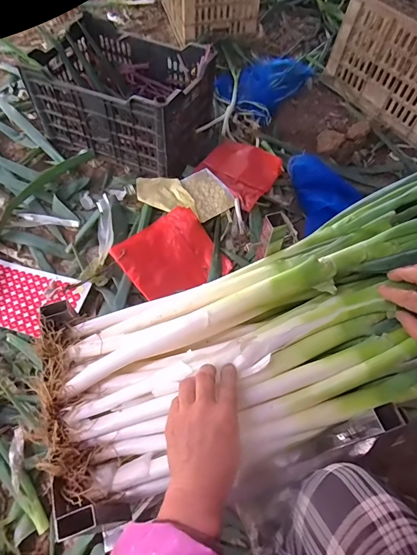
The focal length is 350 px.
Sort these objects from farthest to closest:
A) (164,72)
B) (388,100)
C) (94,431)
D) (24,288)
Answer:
(388,100) → (164,72) → (24,288) → (94,431)

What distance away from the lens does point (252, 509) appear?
63.3cm

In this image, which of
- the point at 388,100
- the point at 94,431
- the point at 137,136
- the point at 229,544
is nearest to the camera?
the point at 94,431

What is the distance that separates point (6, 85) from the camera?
1.265 m

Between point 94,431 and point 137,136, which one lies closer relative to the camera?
point 94,431

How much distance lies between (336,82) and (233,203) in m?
0.758

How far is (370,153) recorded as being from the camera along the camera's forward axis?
117.0 centimetres

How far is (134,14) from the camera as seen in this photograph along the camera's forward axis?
1.601 metres

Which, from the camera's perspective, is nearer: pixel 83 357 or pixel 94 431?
pixel 94 431

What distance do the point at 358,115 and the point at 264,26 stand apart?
0.701 metres

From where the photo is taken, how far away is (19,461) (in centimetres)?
67.3

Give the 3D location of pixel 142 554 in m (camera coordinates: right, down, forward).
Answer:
(-0.055, 0.232, 0.294)

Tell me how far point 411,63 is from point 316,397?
47.55 inches

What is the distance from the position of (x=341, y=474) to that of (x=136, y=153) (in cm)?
95.9

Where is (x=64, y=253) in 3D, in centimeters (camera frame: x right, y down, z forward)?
(-38.5, -6.4, 94.2)

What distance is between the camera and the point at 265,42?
1518 millimetres

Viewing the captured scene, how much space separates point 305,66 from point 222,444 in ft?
4.722

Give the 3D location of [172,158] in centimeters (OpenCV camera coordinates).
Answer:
(-10.6, -34.5, 101.9)

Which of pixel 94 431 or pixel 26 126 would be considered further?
pixel 26 126

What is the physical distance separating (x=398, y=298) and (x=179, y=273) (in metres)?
0.591

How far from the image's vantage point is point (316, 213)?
1008mm

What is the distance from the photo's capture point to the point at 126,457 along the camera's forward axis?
44.5 cm

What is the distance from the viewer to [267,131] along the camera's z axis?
4.005ft
